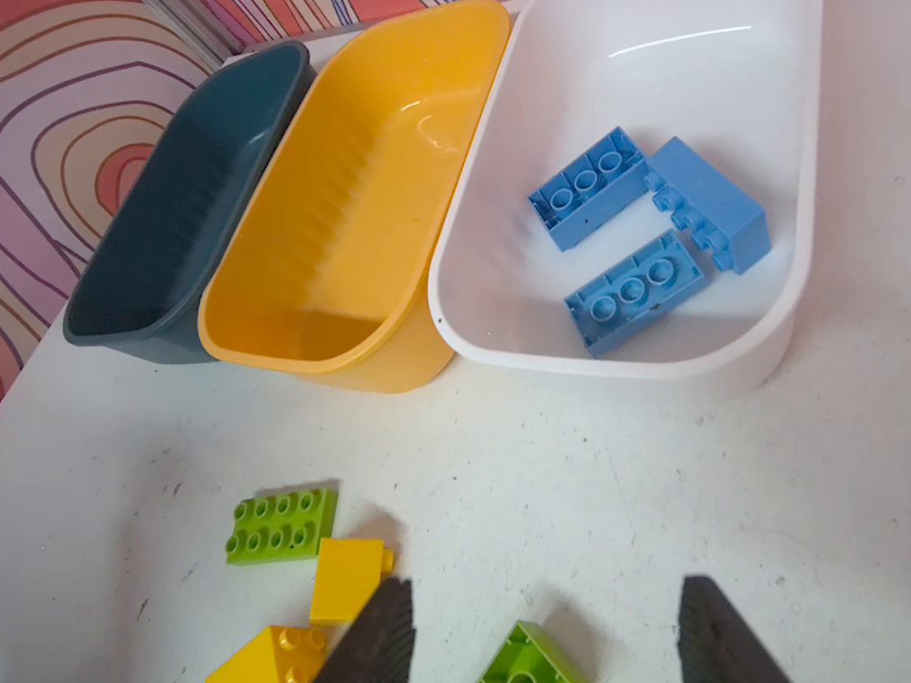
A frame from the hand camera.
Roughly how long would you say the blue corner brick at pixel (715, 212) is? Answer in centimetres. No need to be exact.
My estimate is 7 centimetres.
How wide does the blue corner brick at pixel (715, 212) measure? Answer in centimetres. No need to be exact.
Around 3 centimetres, I'd say.
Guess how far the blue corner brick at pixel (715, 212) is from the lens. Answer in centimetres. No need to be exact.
Maybe 26 centimetres.
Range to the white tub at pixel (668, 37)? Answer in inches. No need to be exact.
About 14 inches from the camera.
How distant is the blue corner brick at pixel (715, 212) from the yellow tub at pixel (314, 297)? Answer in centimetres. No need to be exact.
~27 centimetres
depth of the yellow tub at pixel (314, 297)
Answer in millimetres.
Roughly 398 millimetres.
